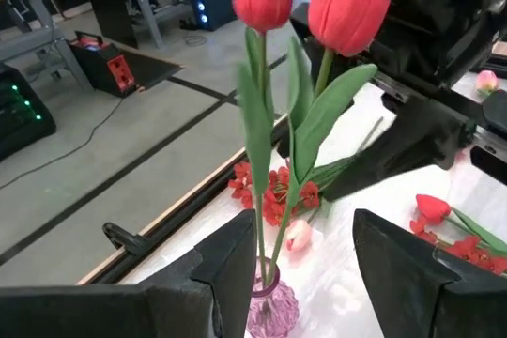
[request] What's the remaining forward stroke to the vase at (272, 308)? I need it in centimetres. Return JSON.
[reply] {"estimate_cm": 12}
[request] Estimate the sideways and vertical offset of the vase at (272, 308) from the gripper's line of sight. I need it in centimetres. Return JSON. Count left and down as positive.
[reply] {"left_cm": 1, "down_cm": 15}
